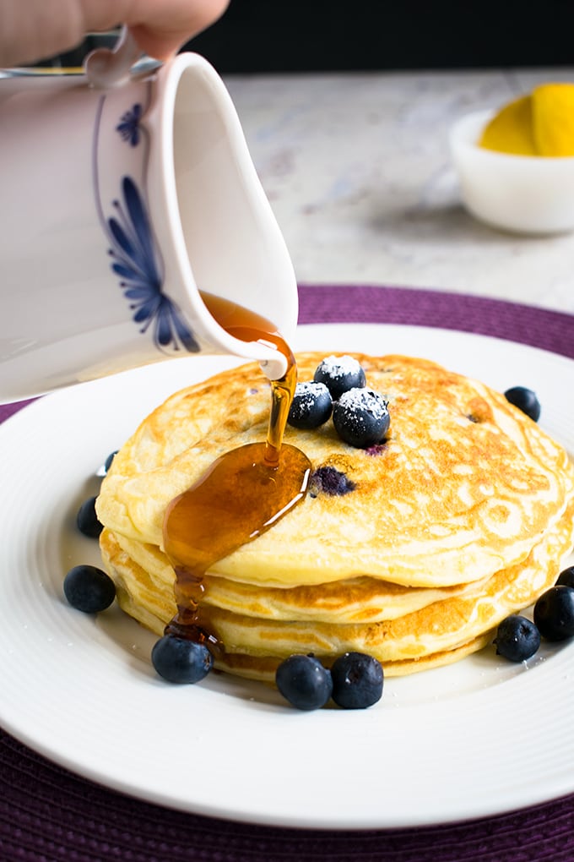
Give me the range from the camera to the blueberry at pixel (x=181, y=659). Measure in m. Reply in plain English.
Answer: The camera sees the blueberry at pixel (x=181, y=659) at a depth of 0.354m.
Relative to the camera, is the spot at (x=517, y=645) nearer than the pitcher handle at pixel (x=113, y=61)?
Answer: nope
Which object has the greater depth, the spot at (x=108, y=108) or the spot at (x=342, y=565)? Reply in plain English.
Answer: Between the spot at (x=108, y=108) and the spot at (x=342, y=565), the one lying at greater depth is the spot at (x=342, y=565).
